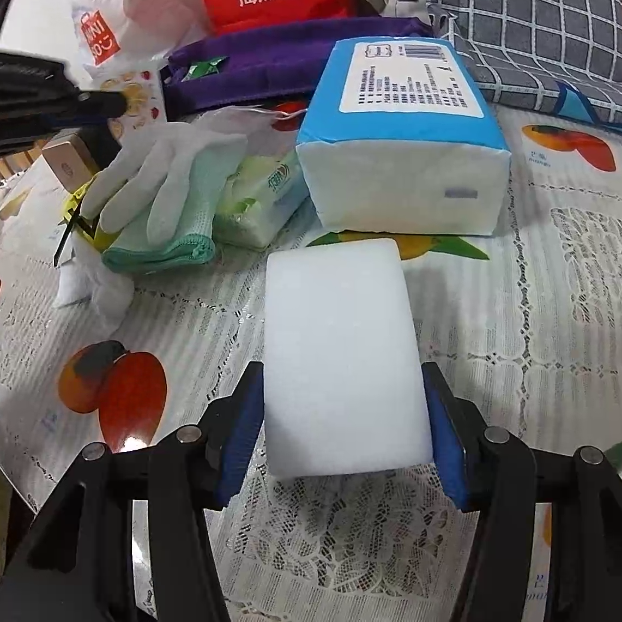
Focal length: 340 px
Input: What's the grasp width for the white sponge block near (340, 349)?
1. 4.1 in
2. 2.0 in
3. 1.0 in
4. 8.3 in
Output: 2. 2.0 in
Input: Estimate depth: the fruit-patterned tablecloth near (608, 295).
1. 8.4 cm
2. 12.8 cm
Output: 2. 12.8 cm
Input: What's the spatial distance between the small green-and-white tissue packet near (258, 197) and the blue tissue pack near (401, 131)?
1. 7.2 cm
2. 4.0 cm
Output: 1. 7.2 cm
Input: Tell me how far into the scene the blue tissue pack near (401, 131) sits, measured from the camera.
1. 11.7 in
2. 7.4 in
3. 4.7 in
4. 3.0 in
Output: 3. 4.7 in
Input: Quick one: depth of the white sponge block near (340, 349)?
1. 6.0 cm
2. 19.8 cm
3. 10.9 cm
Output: 3. 10.9 cm
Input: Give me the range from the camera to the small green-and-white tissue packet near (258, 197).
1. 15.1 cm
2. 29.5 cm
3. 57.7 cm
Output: 1. 15.1 cm
